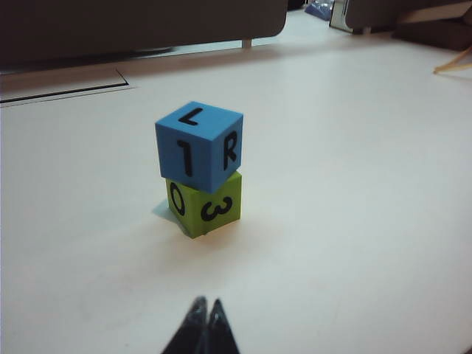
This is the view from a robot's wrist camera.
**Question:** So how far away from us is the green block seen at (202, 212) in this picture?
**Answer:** Somewhere near 28.1 cm.

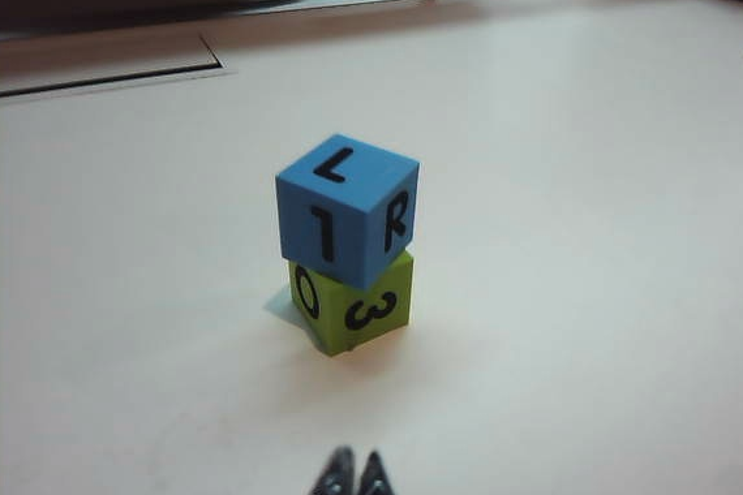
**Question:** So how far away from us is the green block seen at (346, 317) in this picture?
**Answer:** Somewhere near 30.5 cm.

